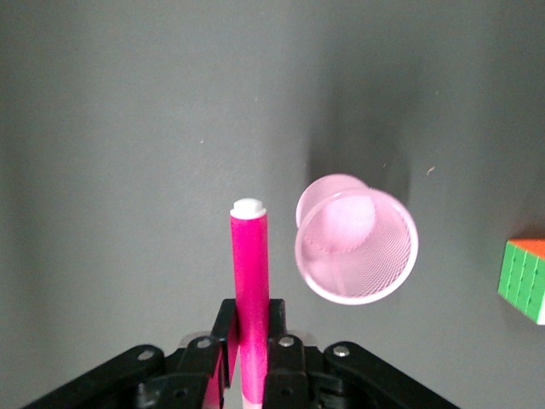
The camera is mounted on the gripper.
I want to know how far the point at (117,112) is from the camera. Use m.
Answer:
0.313 meters
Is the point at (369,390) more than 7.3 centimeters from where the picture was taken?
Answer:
yes
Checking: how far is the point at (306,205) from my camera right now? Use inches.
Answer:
11.6 inches
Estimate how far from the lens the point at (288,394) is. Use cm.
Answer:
8.5 centimeters
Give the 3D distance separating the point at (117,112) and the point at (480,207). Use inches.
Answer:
14.4 inches
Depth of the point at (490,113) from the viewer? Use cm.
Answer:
30.2 centimeters
